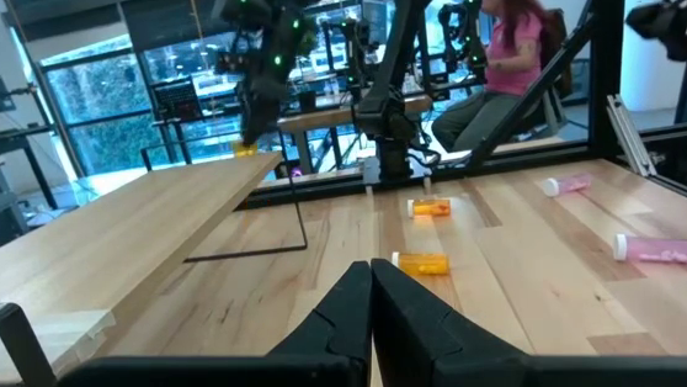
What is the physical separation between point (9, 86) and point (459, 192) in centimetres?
478.4

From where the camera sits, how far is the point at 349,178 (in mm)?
822

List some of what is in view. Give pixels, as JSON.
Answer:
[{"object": "person", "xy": [509, 44]}]

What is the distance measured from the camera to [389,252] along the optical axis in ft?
1.717

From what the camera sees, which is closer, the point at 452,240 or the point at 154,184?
the point at 154,184

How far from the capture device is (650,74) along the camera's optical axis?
3439 mm

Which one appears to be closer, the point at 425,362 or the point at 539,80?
the point at 425,362

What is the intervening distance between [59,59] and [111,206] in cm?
497.7

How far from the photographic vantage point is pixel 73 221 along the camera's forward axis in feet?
1.214

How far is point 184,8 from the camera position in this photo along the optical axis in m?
4.243

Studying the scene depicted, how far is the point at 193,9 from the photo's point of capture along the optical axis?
13.939 ft

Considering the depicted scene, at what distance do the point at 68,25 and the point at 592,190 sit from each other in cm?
519.5

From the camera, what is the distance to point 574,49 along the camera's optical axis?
66.9 cm

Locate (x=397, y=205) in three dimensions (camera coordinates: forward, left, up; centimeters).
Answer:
(67.9, -9.0, -2.0)

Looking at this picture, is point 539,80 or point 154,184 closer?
point 154,184

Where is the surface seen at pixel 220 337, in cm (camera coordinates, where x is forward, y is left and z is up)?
(40.7, 12.9, -15.1)

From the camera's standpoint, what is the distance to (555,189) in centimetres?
59.7

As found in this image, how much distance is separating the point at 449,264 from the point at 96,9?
198.84 inches
